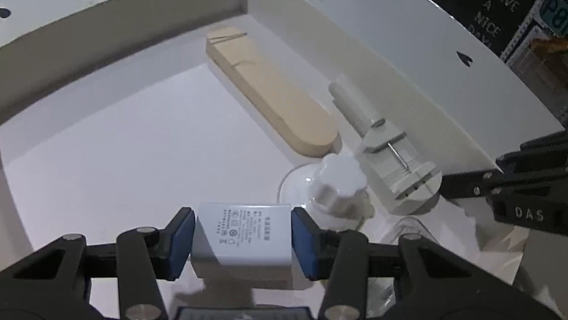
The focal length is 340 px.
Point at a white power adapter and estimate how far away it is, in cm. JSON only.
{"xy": [244, 242], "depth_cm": 13.1}
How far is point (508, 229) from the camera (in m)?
0.177
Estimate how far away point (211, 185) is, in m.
0.200
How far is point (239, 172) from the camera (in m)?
0.208
